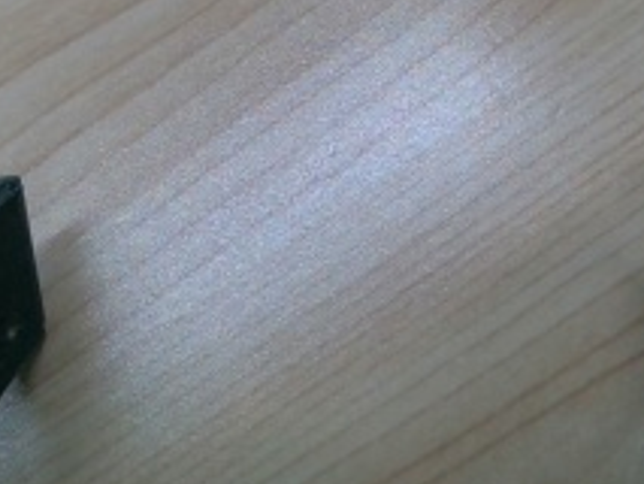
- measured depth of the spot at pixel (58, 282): 4 in.
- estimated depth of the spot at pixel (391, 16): 4 in.
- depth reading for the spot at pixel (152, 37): 4 in.
